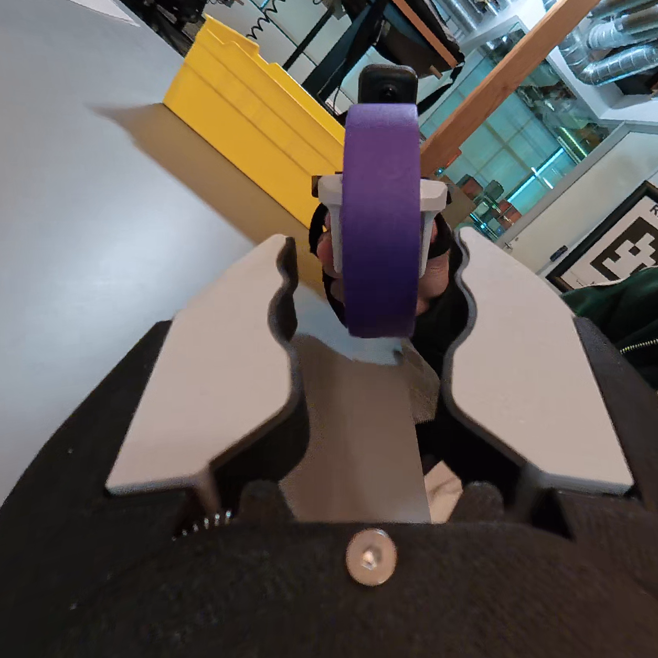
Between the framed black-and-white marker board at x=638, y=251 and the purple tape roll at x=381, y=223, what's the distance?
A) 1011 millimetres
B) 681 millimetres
A
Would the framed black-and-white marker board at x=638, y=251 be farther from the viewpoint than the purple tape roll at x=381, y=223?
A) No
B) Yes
B
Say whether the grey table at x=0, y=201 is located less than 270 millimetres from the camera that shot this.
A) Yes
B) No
A
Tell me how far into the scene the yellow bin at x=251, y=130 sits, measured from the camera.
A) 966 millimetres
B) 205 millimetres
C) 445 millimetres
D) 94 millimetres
C
